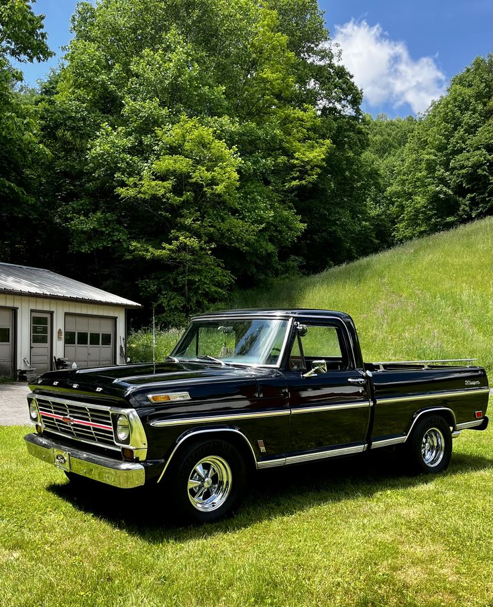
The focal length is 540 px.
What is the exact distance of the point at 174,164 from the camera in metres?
21.6

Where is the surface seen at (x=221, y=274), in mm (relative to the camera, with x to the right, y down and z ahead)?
(-1110, -1305, 23953)

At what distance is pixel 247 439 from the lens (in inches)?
193

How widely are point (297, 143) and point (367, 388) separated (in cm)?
2611

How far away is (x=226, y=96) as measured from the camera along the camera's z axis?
95.9 feet

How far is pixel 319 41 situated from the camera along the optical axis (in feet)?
122

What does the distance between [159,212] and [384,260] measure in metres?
10.6

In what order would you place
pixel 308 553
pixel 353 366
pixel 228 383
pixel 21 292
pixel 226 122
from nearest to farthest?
1. pixel 308 553
2. pixel 228 383
3. pixel 353 366
4. pixel 21 292
5. pixel 226 122

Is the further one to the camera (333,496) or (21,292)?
(21,292)

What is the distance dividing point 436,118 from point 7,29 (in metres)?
34.0

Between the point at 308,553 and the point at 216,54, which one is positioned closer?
the point at 308,553

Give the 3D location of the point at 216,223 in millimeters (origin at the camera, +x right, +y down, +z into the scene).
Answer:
(-1293, -3433, 22938)

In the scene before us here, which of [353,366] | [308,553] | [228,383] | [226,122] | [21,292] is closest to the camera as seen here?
[308,553]

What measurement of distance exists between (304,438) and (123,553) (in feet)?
6.80

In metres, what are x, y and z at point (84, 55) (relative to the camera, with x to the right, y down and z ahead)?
(-8.07, -12.41, 26.75)

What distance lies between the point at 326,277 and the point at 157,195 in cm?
874

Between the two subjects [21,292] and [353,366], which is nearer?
[353,366]

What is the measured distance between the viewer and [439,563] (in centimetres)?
399

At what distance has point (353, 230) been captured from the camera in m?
35.9

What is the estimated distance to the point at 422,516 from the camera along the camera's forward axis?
16.1 ft

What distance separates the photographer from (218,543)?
14.0 feet

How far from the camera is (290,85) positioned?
1187 inches

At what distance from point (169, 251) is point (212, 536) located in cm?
1925
